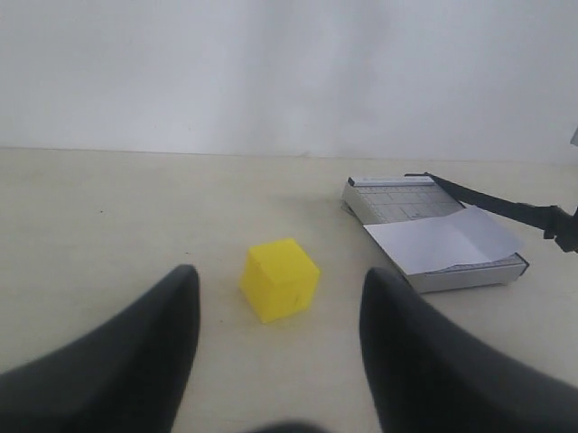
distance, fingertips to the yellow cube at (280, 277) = 13 inches.
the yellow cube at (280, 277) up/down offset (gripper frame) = Down: 7 inches.
